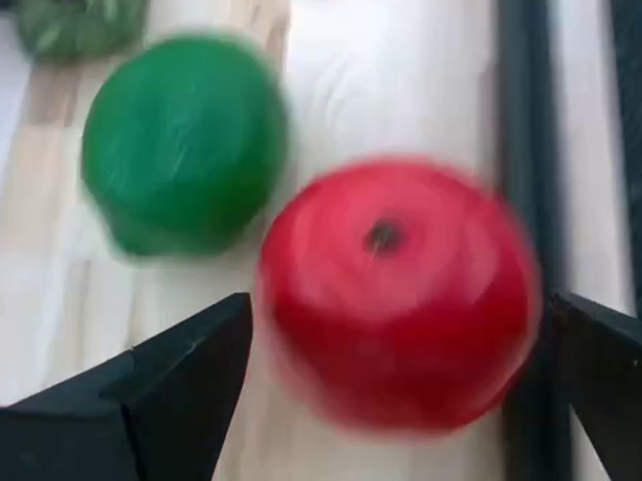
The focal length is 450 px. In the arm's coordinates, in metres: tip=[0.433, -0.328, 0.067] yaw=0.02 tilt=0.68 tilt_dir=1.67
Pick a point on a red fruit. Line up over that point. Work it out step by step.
Red fruit: at (400, 289)
Where the gripper would land: (398, 311)
Offset right in the image: about 0.000 m
Offset up in the image: about 0.003 m
Image right, in the arm's axes = (cos(yaw), sin(yaw)) = (cos(0.02), sin(0.02)) = (1.000, 0.020)
Image up, in the arm's axes = (-sin(yaw), cos(yaw)) = (-0.020, 1.000)
Move = offset right * image right + offset up * image up = 0.000 * (1.000, 0.020) + 0.003 * (-0.020, 1.000) = (0.000, 0.003) m
Target = tip + move = (0.433, -0.328) + (0.000, 0.003) = (0.433, -0.325) m
Length of the move = sqrt(0.000^2 + 0.003^2) = 0.003 m
Lined up to begin with (within 0.02 m)? 0.003 < 0.02, so yes
